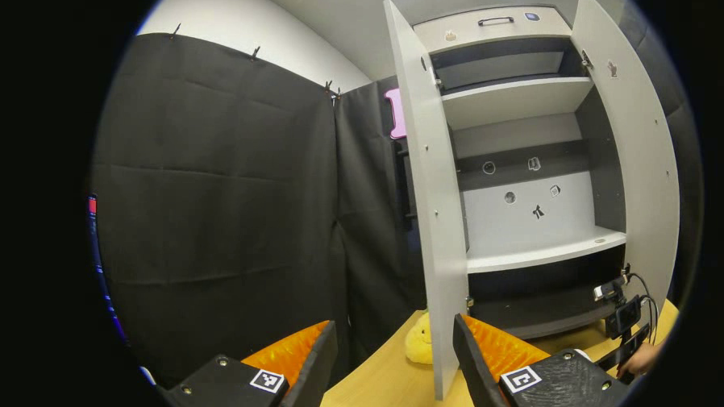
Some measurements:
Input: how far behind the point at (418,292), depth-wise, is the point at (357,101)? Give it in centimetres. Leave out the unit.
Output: 20.3
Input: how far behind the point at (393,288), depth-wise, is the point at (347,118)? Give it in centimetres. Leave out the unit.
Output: 15.9
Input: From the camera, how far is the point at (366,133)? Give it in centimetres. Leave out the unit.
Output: 99.9
